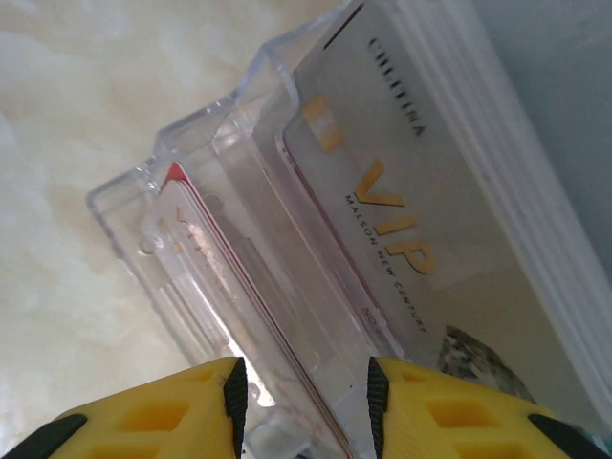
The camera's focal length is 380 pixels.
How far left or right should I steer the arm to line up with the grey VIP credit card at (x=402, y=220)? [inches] right by 0.8
